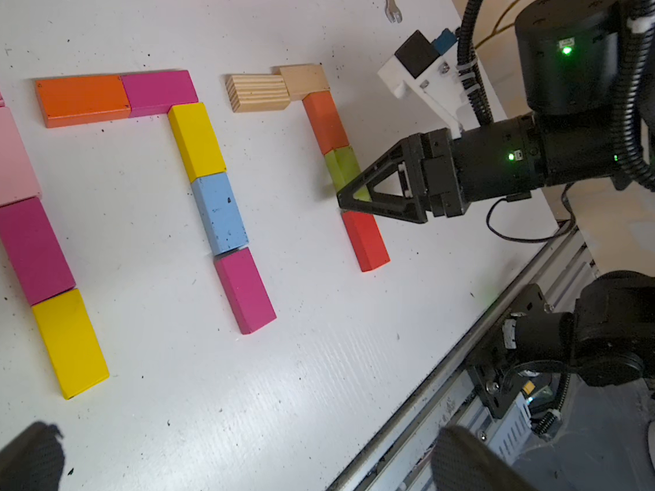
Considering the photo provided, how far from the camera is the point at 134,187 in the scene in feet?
0.90

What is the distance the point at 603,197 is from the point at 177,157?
68.1 centimetres

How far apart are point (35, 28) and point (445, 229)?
465mm

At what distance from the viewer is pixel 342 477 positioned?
0.34m

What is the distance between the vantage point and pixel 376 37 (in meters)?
0.51

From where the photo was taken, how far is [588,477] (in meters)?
0.56

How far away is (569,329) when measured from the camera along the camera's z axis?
0.47 metres

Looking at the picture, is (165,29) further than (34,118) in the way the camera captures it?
Yes

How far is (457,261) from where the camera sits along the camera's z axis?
0.51 meters

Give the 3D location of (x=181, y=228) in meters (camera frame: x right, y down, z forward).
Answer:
(-0.117, -0.013, 0.292)

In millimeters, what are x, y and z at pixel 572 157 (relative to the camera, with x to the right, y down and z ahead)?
(171, -62, 320)

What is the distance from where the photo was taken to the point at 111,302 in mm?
247

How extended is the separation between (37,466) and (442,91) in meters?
0.37

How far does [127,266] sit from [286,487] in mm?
199

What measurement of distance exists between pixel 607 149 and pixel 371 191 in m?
0.17

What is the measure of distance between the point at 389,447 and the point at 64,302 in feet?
1.00

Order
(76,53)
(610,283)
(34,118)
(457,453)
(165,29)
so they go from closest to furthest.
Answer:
1. (457,453)
2. (34,118)
3. (76,53)
4. (165,29)
5. (610,283)

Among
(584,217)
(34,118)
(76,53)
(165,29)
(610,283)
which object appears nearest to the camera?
(34,118)

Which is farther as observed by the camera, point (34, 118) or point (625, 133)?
point (625, 133)

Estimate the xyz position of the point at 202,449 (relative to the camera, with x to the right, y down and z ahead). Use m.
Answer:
(-0.091, 0.135, 0.270)

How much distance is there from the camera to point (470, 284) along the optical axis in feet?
1.70

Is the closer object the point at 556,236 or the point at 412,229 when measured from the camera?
the point at 412,229

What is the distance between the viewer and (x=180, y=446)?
261 millimetres
